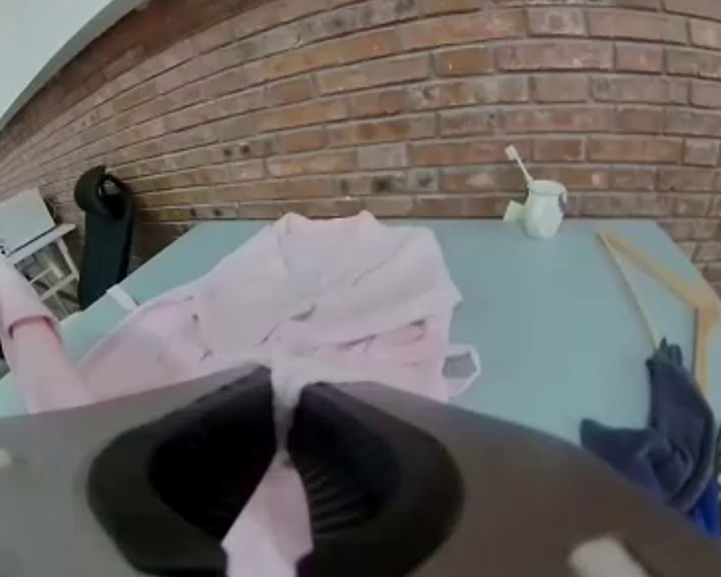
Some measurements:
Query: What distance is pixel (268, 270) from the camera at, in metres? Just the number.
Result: 0.564
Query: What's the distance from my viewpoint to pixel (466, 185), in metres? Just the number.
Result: 0.615
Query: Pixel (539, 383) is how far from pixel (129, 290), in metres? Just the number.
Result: 0.773
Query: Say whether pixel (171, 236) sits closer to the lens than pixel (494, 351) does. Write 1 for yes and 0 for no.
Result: 0
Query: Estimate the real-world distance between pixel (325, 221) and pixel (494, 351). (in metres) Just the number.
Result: 0.461
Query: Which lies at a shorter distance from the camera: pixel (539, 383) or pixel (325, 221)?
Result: pixel (539, 383)
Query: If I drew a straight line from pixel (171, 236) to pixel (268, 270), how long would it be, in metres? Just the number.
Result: 0.652
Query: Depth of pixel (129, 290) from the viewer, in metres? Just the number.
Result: 0.565
